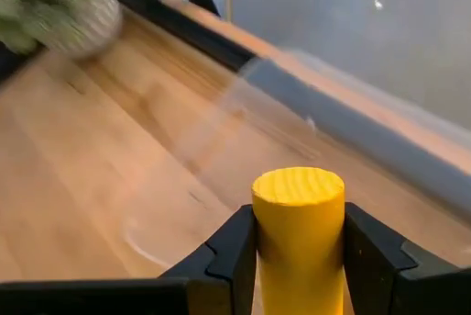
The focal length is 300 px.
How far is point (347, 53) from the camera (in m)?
1.329
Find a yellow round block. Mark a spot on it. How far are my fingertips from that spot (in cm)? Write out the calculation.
Where the fingertips would meet: pixel (296, 217), depth: about 10.9 cm
Yellow round block: pixel (297, 230), depth: about 8.6 cm
Ahead = object depth - fingertip depth = 8.6 - 10.9 = -2.3 cm
Right of the fingertips: about -0.2 cm
Down from the fingertips: about 0.0 cm
Total distance = sqrt(ahead^2 + right^2 + down^2) = sqrt((-2.3)^2 + (-0.2)^2 + 0.0^2) = 2.3 cm
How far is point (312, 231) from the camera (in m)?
0.086
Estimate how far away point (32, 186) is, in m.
0.291
